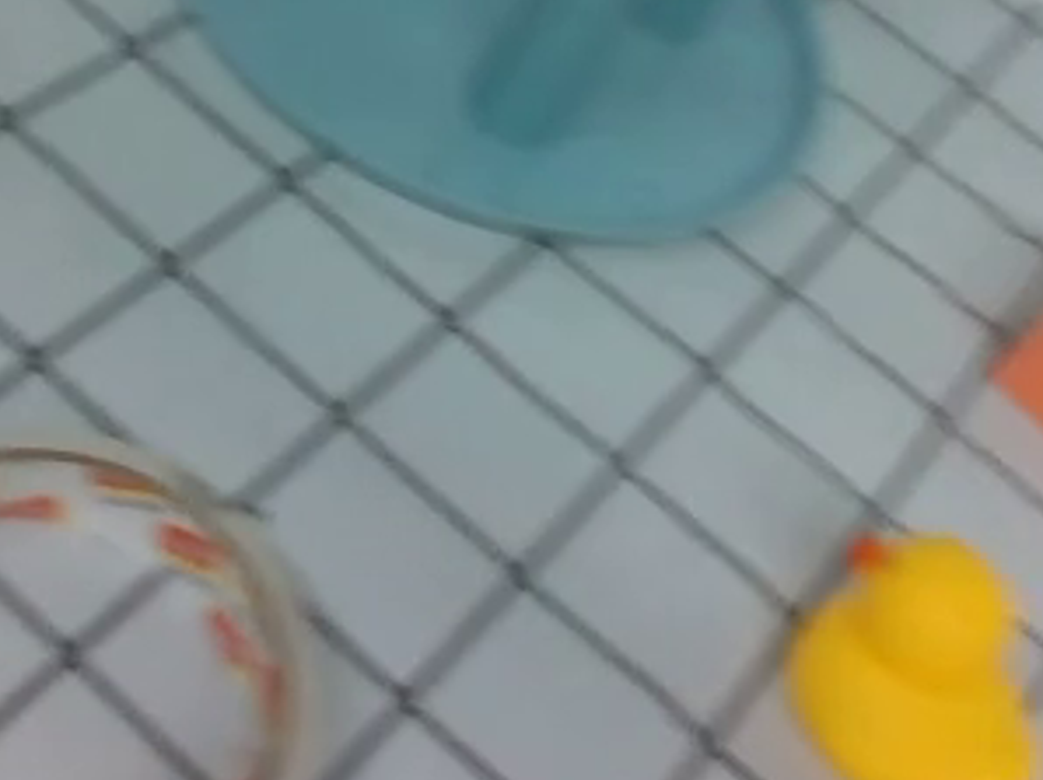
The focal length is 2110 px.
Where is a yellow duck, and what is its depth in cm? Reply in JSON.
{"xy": [915, 673], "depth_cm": 39.7}
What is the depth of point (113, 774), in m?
0.349
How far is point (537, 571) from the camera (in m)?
0.411
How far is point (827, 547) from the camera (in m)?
0.444
